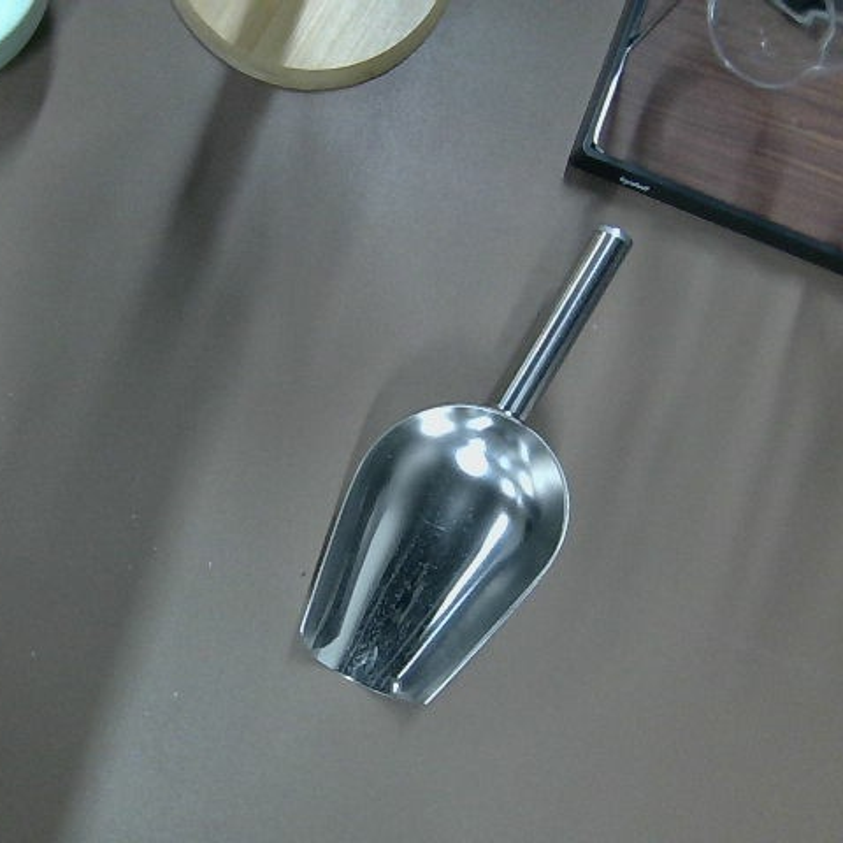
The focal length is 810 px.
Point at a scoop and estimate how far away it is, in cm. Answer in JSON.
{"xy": [443, 547], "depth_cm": 37.7}
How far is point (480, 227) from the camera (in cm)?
40.7
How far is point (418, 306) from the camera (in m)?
0.404
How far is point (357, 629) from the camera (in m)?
0.384
